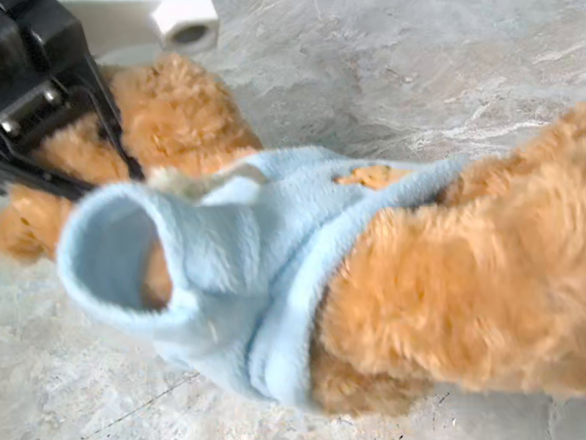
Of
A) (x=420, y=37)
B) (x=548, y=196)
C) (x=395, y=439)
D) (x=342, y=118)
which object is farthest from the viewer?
(x=420, y=37)

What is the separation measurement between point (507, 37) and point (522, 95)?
85mm

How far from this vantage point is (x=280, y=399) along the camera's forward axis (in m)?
0.176

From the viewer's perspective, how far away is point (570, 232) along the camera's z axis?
0.115 m

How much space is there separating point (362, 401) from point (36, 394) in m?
0.295

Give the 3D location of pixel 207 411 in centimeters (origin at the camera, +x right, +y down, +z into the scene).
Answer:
(-5.0, 11.3, 33.3)

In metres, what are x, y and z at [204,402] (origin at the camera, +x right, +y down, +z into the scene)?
(-0.052, 0.109, 0.338)

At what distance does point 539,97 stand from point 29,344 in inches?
17.42

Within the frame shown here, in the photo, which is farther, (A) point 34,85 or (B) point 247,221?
(A) point 34,85

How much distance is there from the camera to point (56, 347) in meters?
0.416

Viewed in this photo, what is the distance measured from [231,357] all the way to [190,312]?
26 mm

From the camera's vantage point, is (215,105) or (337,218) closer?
(337,218)

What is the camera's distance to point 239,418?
321mm

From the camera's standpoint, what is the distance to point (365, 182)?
188 mm

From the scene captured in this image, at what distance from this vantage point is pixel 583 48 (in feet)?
1.323

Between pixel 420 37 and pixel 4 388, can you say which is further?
pixel 420 37

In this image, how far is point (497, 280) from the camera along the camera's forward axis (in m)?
0.126

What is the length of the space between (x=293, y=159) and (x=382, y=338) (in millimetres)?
92

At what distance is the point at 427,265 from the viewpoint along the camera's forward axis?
13.9 centimetres

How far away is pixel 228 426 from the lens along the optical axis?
0.321m

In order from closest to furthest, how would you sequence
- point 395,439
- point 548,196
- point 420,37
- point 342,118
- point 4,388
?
point 548,196
point 395,439
point 4,388
point 342,118
point 420,37

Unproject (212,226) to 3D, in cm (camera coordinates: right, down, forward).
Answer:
(-2.2, 0.2, 15.6)

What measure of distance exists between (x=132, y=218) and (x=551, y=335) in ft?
0.401
